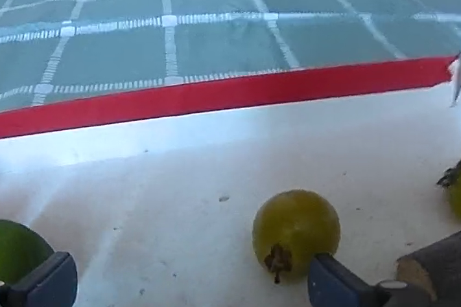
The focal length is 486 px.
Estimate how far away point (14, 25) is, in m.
0.439
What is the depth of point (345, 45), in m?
0.374
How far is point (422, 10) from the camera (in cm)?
44.3
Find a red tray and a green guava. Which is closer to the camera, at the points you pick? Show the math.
Red tray: at (207, 93), depth ≈ 25.1 cm
Green guava: at (293, 232), depth ≈ 16.7 cm
Comparison: 16.7 < 25.1
Closer to the camera: green guava
